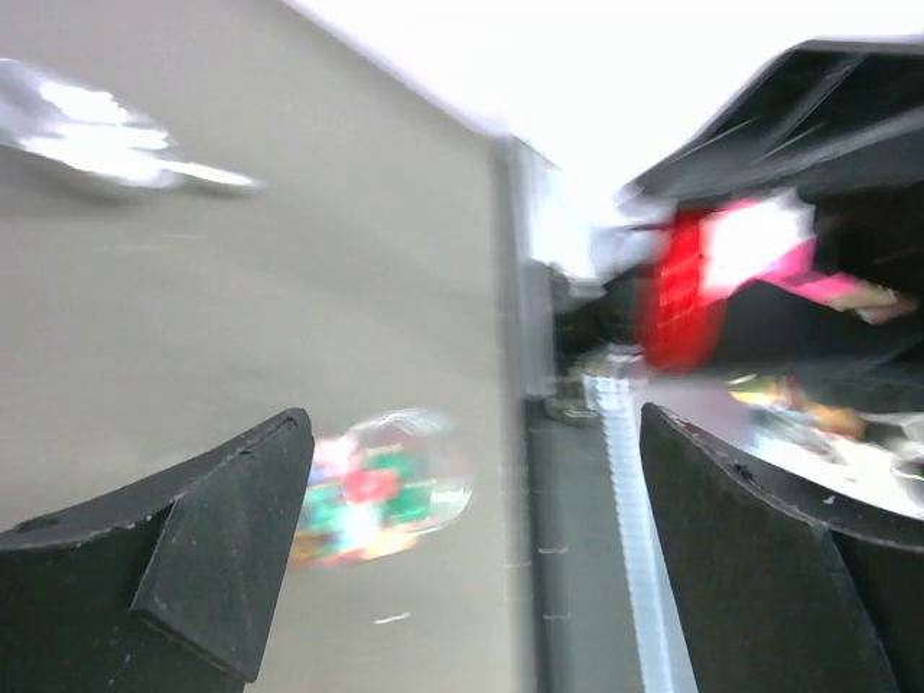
Distance from the claw tips to the metal scoop is estimated at 0.369 m.
